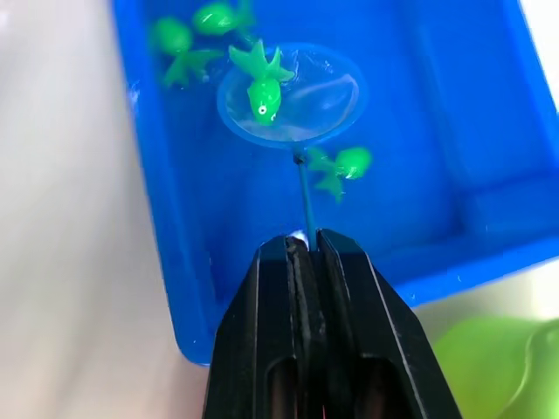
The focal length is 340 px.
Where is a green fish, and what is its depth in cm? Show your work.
Pixel: (352, 161)
Opposite edges: (339, 153), (339, 202)
Size in pixels = 202 - 153 = 49 px
True size ≈ 2.9 cm
Distance = focal length · true size / size in pixels = 340 · 2.9 / 49 = 20.1 cm
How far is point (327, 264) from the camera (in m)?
0.077
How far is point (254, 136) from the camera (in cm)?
17.1
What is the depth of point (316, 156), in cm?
19.8
